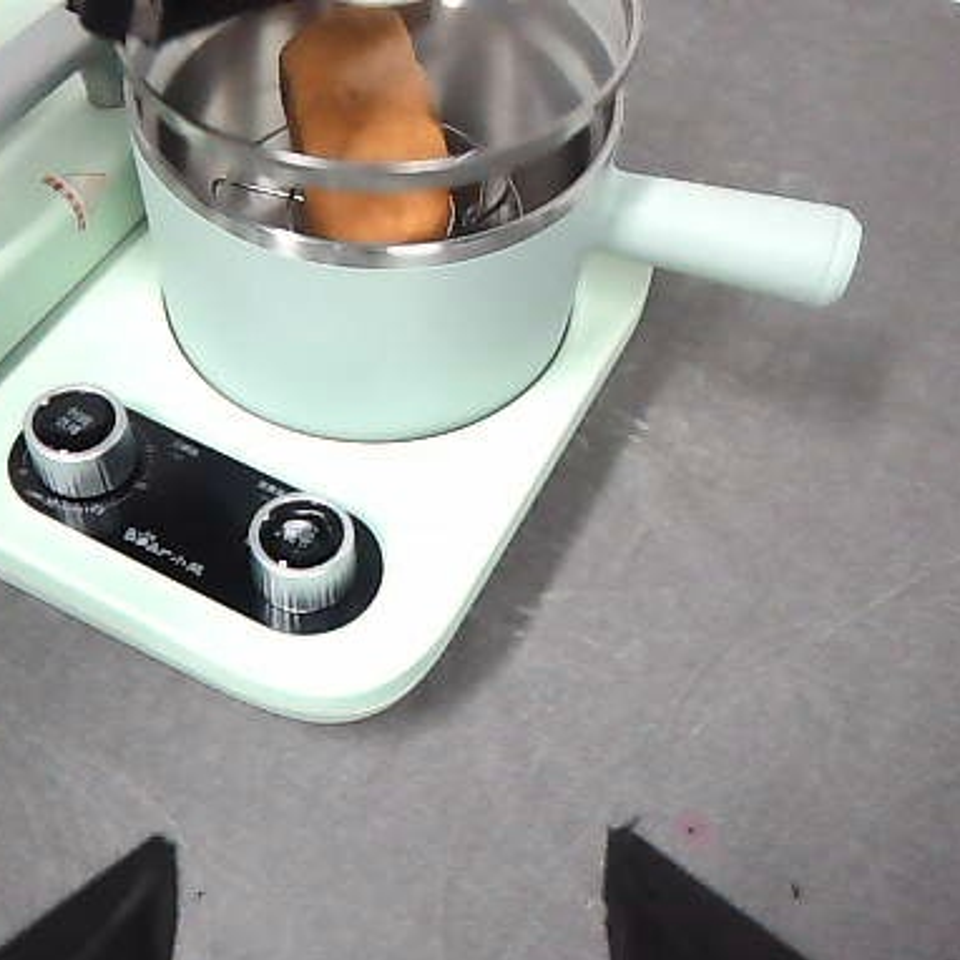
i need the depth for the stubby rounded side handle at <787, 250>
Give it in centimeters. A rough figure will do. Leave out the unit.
36
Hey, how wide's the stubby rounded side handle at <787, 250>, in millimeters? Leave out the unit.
29
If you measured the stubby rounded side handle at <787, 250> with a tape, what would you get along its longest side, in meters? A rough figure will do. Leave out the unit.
0.08
